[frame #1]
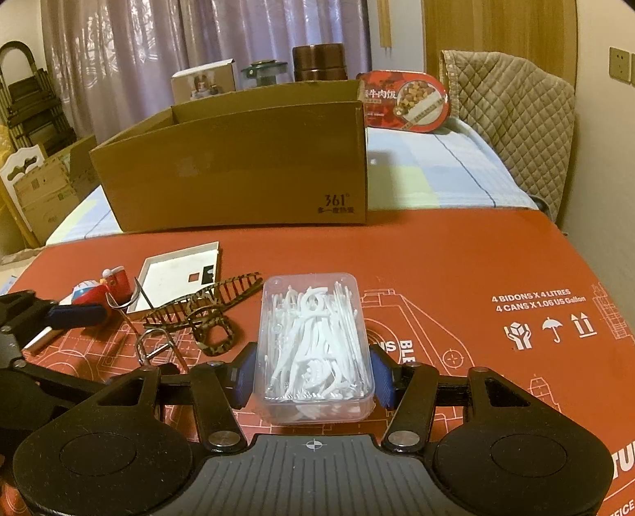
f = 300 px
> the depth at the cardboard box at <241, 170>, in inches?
11.5 inches.
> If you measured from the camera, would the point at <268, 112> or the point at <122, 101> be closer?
The point at <268, 112>.
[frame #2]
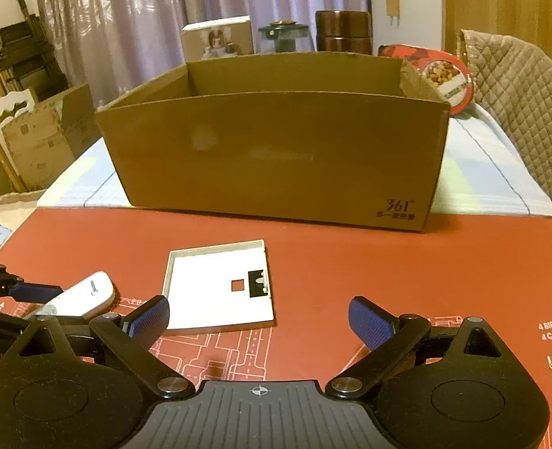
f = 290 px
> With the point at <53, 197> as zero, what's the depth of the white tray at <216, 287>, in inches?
-5.7 inches.
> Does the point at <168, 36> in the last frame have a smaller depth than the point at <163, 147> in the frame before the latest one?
Nope.
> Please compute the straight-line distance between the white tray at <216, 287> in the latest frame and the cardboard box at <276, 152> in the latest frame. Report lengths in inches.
4.8 inches.
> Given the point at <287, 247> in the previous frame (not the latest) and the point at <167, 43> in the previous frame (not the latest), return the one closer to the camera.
The point at <287, 247> in the previous frame (not the latest).
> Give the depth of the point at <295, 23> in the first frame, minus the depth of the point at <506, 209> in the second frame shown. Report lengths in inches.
33.1 inches.
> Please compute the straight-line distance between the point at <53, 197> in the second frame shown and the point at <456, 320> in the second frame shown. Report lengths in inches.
21.6 inches.
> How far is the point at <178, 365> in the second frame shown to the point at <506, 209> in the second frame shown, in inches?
14.9 inches.
